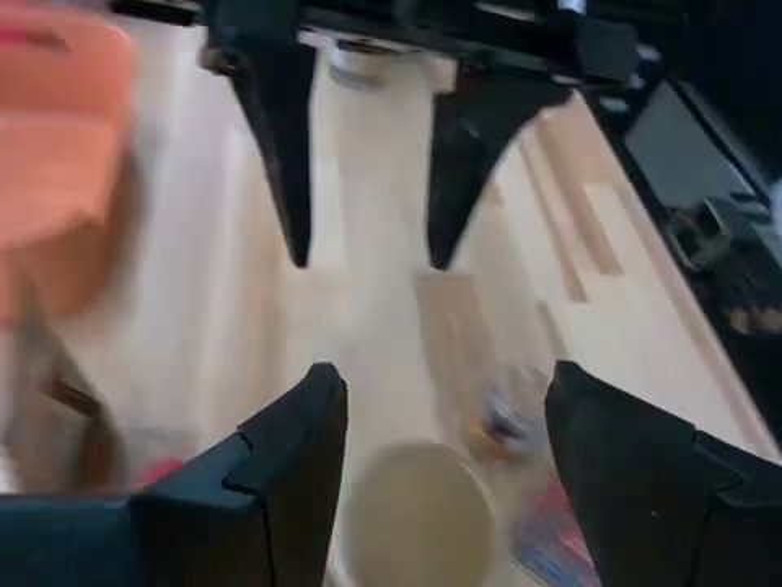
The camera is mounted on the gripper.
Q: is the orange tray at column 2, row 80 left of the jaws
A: Yes
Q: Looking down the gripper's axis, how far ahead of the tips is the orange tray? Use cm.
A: 29.7 centimeters
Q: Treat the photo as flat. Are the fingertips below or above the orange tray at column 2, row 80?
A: Below
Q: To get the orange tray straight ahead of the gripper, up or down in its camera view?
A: Up
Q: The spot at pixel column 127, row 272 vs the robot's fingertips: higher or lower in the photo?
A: Higher
